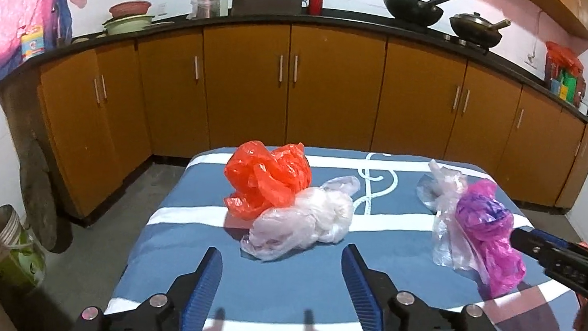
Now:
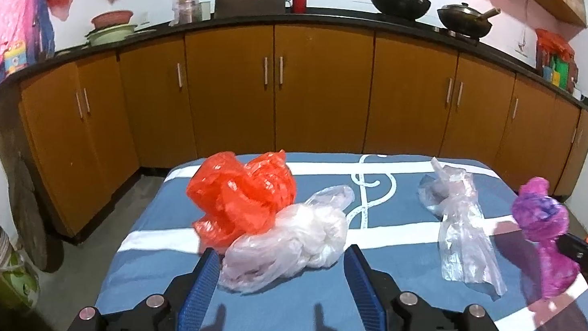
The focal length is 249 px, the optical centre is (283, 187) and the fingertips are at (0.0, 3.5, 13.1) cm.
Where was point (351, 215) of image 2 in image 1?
[357, 203]
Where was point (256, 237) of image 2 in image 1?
[280, 209]
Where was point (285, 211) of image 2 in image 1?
[303, 192]
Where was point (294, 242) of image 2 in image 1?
[310, 217]
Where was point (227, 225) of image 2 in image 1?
[256, 200]
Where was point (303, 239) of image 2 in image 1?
[317, 216]
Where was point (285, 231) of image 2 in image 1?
[303, 207]
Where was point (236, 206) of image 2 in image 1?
[266, 184]
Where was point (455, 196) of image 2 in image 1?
[448, 195]
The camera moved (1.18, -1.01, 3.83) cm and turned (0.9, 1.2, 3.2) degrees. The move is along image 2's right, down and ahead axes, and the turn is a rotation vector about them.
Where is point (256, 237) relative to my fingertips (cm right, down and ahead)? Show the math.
Match in image 1: (280, 209)
Lens distortion: small
Corrected for the turn = (280, 209) rotated by (-0.9, -1.2, -3.2) degrees = (276, 213)
Parallax in y = 213 - 237 = -24 px
Pixels from centre = 213 - 187 = 26 px
Depth = (focal length * move down - pixels from centre * move ahead) / parallax = (249 * (-1.01) - 26 * 3.83) / (-24) = (-251.49 - 99.58) / (-24) = -351.07 / (-24) = 14.6 cm
Right of the camera = (x - centre x) * depth / focal length = (256 - 283) * 14.6 / 249 = -1.6 cm
Down from the camera = (y - centre y) * depth / focal length = (237 - 187) * 14.6 / 249 = 2.9 cm
Offset = (right, down, depth) - fingertips = (-1.6, 2.9, 14.6) - (0.0, 3.5, 13.1) = (-1.6, -0.6, 1.5) cm
Would the fingertips close on that exact spot? no
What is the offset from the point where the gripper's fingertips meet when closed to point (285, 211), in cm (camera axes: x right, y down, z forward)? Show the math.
Match in image 1: (303, 192)
Lens distortion: small
Corrected for the turn = (303, 192) rotated by (-0.9, -1.2, -3.2) degrees = (298, 195)
Parallax in y = 195 - 211 = -16 px
Pixels from centre = 195 - 187 = 8 px
Depth = (focal length * move down - pixels from centre * move ahead) / parallax = (249 * (-1.01) - 8 * 3.83) / (-16) = (-251.49 - 30.64) / (-16) = -282.13 / (-16) = 17.6 cm
Right of the camera = (x - centre x) * depth / focal length = (285 - 283) * 17.6 / 249 = 0.1 cm
Down from the camera = (y - centre y) * depth / focal length = (211 - 187) * 17.6 / 249 = 1.7 cm
Offset = (right, down, depth) - fingertips = (0.1, 1.7, 17.6) - (0.0, 3.5, 13.1) = (0.1, -1.8, 4.5) cm
Would the fingertips close on that exact spot? no
